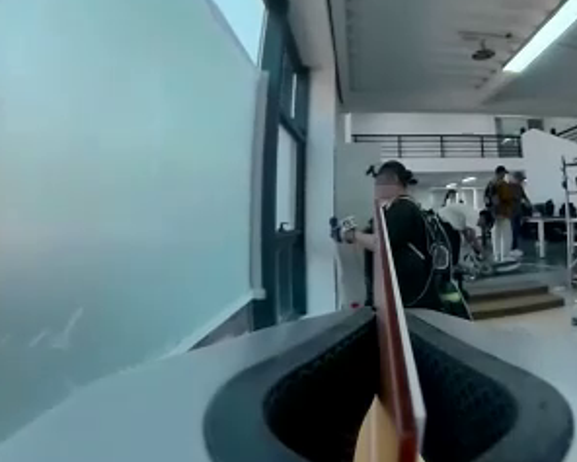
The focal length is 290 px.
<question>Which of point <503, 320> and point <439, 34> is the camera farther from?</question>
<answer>point <503, 320></answer>
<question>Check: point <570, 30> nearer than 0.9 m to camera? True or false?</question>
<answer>false</answer>
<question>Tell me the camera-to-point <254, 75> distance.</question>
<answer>1.46 m</answer>
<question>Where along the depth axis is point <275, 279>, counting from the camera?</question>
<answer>1.64 m</answer>
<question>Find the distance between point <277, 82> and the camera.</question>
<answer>1.56 m</answer>
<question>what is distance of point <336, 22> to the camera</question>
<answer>1.85 m</answer>
